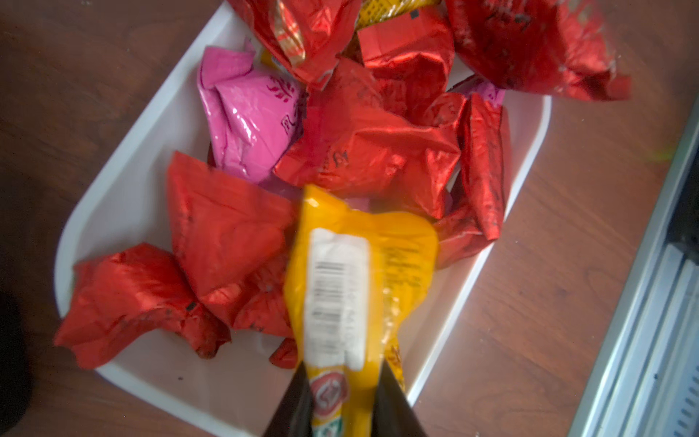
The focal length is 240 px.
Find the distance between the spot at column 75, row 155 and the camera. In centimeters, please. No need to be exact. 15 centimeters.
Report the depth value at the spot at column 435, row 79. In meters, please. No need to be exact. 0.12 meters.
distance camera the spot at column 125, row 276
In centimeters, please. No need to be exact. 9 centimeters.
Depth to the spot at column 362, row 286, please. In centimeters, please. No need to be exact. 7 centimeters.
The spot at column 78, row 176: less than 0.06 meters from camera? No.
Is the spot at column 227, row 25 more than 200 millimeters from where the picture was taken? No.
